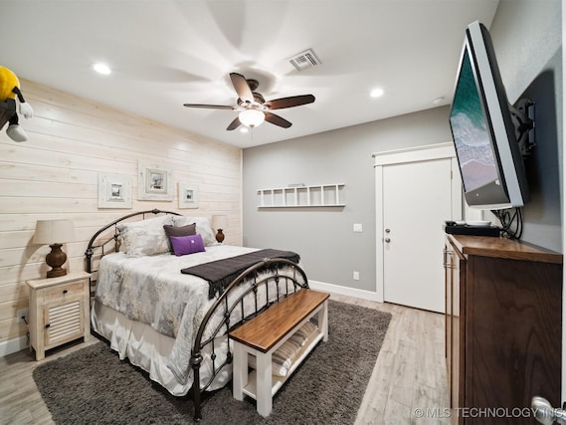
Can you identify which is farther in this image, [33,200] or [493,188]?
[33,200]

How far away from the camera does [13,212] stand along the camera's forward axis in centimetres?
213

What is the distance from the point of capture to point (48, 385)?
171 centimetres

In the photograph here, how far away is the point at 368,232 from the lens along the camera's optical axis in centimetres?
350

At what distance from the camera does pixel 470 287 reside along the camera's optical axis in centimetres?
86

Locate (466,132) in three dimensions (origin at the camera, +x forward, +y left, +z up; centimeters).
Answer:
(137, -106, 46)

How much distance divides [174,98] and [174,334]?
2.49 meters

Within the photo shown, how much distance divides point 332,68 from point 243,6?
3.24ft

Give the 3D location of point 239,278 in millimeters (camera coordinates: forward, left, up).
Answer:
(1785, 344, -507)

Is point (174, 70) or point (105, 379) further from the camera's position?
point (174, 70)

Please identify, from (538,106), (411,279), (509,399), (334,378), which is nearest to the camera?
(509,399)

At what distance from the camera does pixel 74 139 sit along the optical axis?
2.55 meters

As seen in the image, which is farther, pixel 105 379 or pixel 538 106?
pixel 105 379

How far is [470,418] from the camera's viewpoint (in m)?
0.87

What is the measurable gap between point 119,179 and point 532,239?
148 inches

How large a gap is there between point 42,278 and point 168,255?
118cm

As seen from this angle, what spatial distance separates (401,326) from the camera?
2664 mm

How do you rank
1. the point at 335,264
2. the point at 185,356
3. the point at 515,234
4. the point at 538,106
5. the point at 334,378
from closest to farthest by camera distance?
the point at 538,106
the point at 515,234
the point at 185,356
the point at 334,378
the point at 335,264

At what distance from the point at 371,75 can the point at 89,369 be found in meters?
3.65

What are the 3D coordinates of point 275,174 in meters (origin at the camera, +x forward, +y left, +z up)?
(4.38, 0.16, 0.72)

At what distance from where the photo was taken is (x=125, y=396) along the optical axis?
162cm

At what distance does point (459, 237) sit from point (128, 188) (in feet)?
11.5

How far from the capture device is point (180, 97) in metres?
2.65
